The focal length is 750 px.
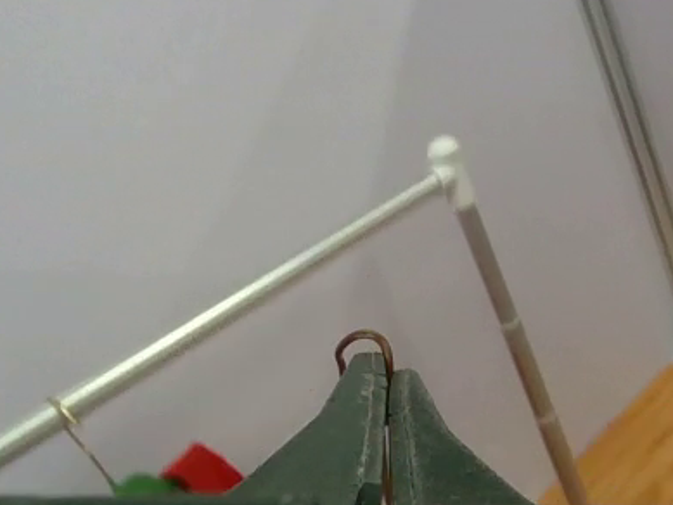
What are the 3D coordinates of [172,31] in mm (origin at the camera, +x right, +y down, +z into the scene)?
(-153, -207, 725)

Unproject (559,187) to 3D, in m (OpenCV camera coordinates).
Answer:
(0.301, -0.086, 0.988)

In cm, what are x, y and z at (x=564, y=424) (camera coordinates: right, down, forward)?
(32.5, 24.5, 102.9)

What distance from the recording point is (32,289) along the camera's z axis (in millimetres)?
680

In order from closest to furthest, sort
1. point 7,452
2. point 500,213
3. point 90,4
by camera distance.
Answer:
1. point 7,452
2. point 90,4
3. point 500,213

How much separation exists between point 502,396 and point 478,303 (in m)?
0.136

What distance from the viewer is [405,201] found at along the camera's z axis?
629 mm

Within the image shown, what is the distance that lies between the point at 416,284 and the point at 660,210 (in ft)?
1.415

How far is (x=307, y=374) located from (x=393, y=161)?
25.9cm

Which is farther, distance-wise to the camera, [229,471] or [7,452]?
[229,471]

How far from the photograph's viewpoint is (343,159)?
823mm

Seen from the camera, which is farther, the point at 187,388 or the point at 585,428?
the point at 585,428

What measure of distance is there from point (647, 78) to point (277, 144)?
0.531 metres

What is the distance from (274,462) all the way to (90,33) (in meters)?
0.670

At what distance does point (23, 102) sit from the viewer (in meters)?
0.667

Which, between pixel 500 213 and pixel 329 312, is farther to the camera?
pixel 500 213

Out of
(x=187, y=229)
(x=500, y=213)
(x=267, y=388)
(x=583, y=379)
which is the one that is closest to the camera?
(x=187, y=229)

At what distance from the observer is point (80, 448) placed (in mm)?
705

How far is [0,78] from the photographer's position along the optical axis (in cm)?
65.8

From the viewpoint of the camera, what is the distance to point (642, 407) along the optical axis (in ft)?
3.488

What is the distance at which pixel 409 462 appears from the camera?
0.301ft

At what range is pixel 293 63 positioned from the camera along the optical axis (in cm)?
78.8

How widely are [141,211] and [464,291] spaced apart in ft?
1.333
